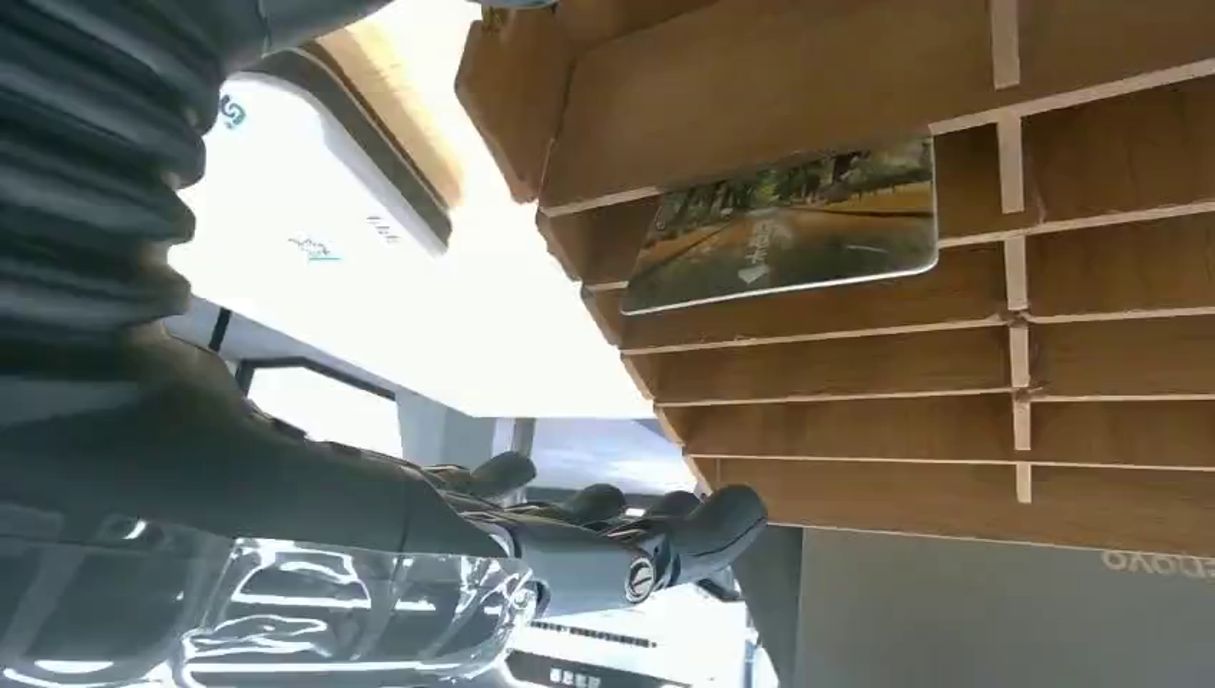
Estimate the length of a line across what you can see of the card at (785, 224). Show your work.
Physical size ≈ 5.2 cm
Endpoints: (642, 245), (937, 203)
Apparent size = √((937 - 642)² + (245 - 203)²) = 298 px
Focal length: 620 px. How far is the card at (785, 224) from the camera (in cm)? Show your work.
Depth = focal length · physical size / apparent size = 620 · 5.2 / 298 = 10.8 cm
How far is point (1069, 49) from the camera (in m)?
0.097
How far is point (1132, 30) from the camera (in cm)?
9.3
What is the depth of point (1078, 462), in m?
0.150
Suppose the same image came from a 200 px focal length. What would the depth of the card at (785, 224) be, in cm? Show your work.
Depth = focal length · physical size / apparent size = 200 · 5.2 / 298 = 3.5 cm
